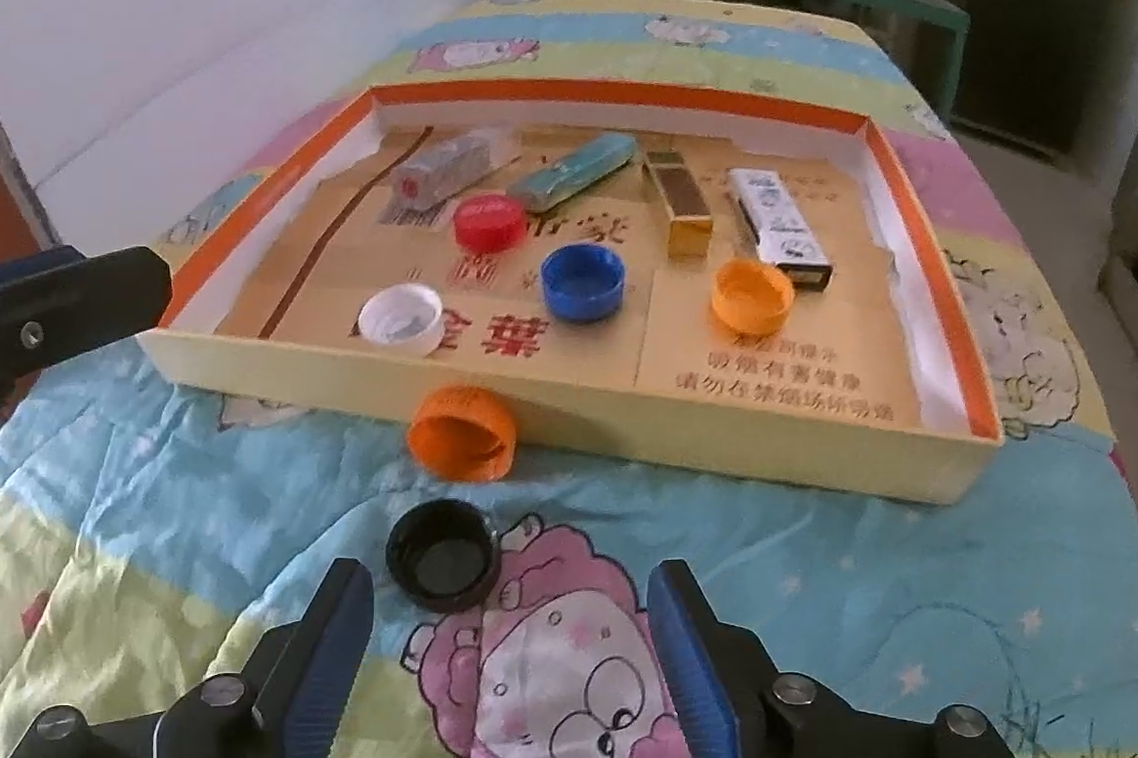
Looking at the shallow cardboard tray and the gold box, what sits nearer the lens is the shallow cardboard tray.
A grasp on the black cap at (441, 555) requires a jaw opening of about 1.1 in.
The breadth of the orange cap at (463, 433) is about 1.2 in.
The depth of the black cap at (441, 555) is 6.2 in.
